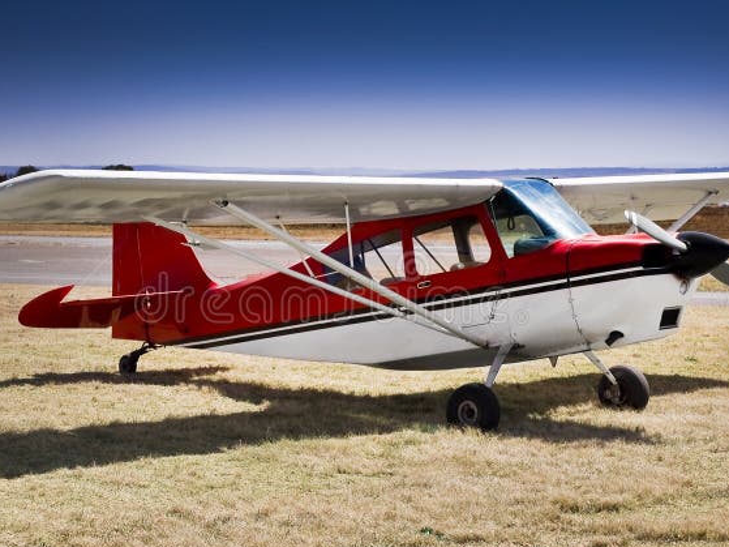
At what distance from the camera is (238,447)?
754cm

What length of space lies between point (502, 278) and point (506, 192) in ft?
2.86

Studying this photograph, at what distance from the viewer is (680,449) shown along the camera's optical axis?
7.43 metres

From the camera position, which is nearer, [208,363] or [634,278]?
[634,278]

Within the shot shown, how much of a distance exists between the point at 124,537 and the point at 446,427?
3798 millimetres

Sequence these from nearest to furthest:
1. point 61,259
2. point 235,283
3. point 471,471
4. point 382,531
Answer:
point 382,531
point 471,471
point 235,283
point 61,259

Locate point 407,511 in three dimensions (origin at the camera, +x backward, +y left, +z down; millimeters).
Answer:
(-5740, -278, 1536)

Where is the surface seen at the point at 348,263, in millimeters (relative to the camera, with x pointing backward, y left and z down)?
(-9268, 165, -108)

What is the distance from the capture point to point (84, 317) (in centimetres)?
1005

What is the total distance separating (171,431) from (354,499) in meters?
2.68

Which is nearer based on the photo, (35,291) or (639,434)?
(639,434)

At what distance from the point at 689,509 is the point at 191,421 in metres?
4.67

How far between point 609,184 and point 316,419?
454cm

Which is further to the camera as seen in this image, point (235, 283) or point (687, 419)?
point (235, 283)

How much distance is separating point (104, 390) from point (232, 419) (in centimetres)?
211

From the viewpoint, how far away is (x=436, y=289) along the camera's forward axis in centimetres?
874

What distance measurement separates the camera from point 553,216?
28.2 feet

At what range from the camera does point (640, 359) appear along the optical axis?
41.9ft

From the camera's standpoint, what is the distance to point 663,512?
5794 mm

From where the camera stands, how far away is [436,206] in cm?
896

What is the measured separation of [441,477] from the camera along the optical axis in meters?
6.59

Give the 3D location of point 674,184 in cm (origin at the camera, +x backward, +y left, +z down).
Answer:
(-1084, -373, -106)

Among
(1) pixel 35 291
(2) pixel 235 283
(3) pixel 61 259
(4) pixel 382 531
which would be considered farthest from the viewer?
(3) pixel 61 259
